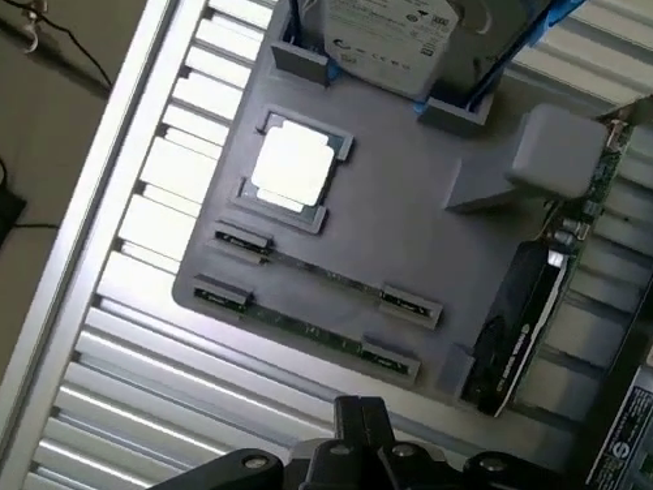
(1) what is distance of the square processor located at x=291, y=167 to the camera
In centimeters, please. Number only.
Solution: 30.9
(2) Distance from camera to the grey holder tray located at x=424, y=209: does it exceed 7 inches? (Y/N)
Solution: Y
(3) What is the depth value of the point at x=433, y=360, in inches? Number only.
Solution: 12.7
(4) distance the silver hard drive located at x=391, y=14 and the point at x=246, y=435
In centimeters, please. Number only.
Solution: 26.2
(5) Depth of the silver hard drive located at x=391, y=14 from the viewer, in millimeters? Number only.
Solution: 230
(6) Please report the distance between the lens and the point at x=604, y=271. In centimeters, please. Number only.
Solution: 33.3
